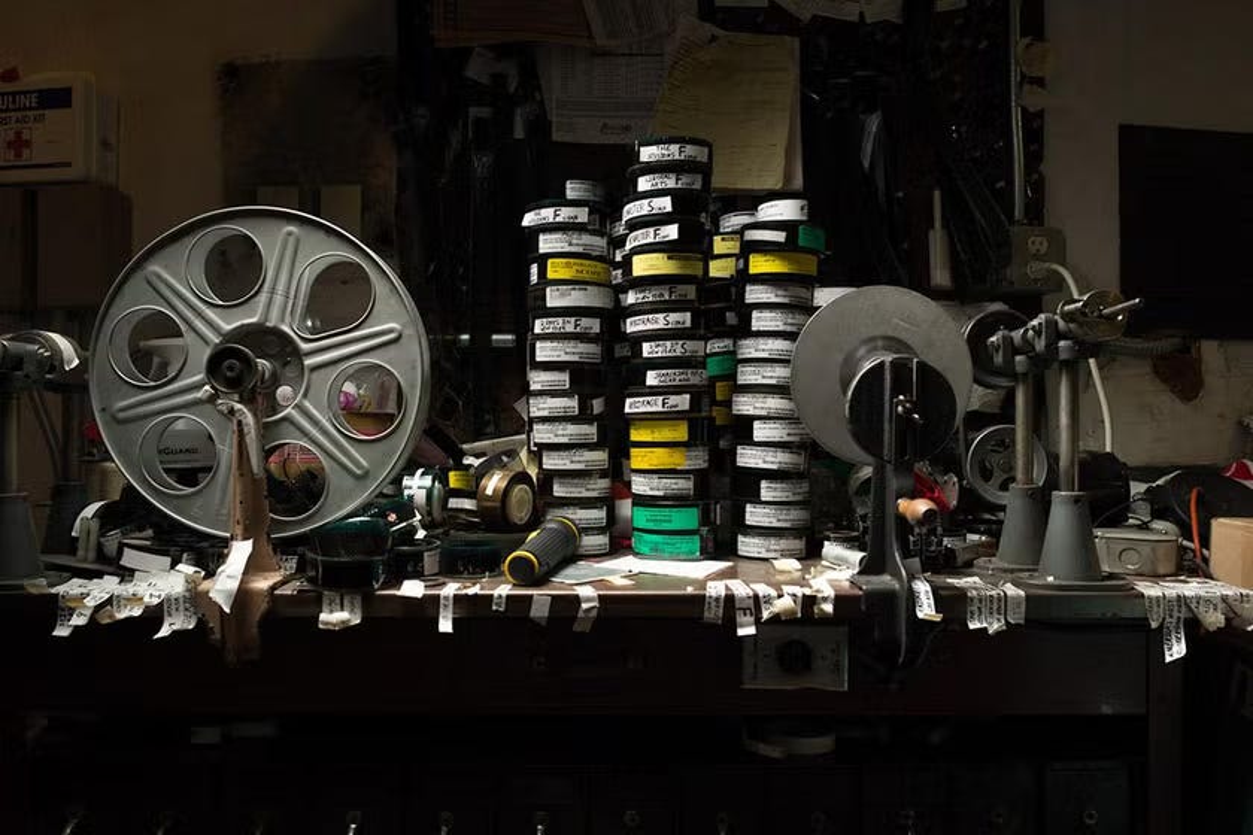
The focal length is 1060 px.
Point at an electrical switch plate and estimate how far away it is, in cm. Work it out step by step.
Location: (797, 656)
Edges: (743, 658), (848, 656)
Size in the image = √((848 - 743)² + (658 - 656)²) = 105 px
Physical size ≈ 11.5 cm
Distance = focal length × physical size / size in the image = 1060 × 11.5 / 105 = 116.1 cm
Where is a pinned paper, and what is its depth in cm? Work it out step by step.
Location: (231, 574)
Edges: (220, 606), (243, 540)
Size in the image = √((243 - 220)² + (606 - 540)²) = 70 px
Physical size ≈ 7.3 cm
Distance = focal length × physical size / size in the image = 1060 × 7.3 / 70 = 110.5 cm
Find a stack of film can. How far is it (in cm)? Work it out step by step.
Location: (669, 346)
Edges: (666, 137), (669, 558)
Size in the image = √((669 - 666)² + (558 - 137)²) = 421 px
Physical size ≈ 51.6 cm
Distance = focal length × physical size / size in the image = 1060 × 51.6 / 421 = 129.9 cm
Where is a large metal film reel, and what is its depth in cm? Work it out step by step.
Location: (285, 327)
Edges: (91, 351), (428, 383)
Size in the image = √((428 - 91)² + (383 - 351)²) = 339 px
Physical size ≈ 39.6 cm
Distance = focal length × physical size / size in the image = 1060 × 39.6 / 339 = 123.8 cm
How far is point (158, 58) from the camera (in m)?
1.716
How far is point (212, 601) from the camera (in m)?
1.118
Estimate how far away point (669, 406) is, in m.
1.300
